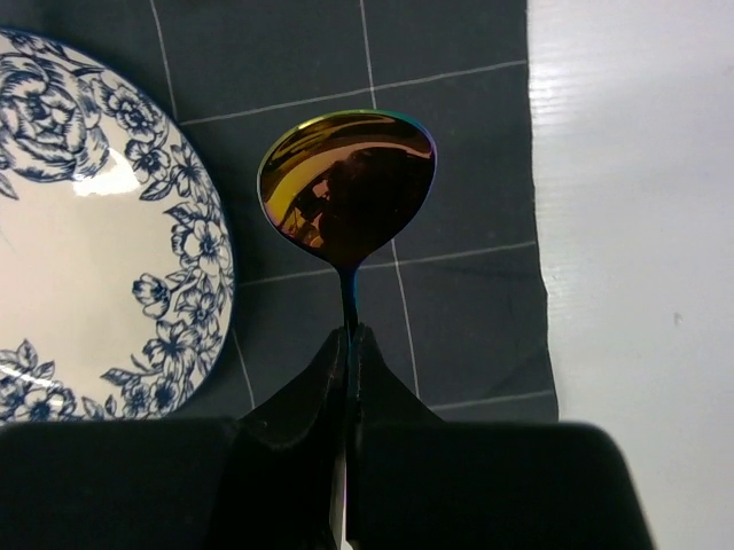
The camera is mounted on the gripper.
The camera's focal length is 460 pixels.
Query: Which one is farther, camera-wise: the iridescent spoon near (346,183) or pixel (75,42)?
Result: Pixel (75,42).
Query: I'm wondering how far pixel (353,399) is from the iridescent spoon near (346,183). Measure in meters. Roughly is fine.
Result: 0.05 meters.
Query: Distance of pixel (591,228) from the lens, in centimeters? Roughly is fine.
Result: 23 centimeters.
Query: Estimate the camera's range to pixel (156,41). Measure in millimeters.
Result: 214 millimeters.
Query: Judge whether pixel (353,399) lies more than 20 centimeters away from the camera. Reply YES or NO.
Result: NO.
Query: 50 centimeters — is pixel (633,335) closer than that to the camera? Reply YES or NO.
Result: YES.
